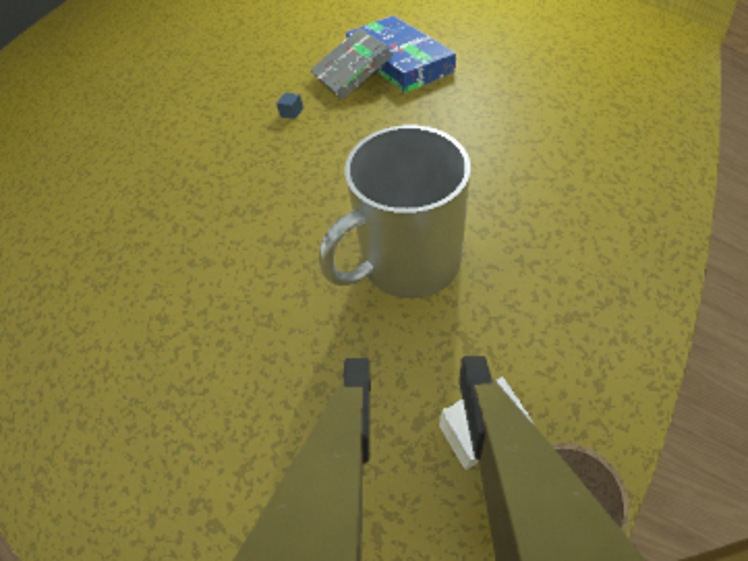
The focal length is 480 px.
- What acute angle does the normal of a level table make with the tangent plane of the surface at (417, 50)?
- around 90°
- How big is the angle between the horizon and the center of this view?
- around 57°
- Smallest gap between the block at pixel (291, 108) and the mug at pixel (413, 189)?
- around 18.2cm
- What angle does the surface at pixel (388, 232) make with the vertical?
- around 0°
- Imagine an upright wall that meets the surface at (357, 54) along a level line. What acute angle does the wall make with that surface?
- around 67°
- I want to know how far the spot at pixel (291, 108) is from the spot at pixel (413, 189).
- around 19.8cm
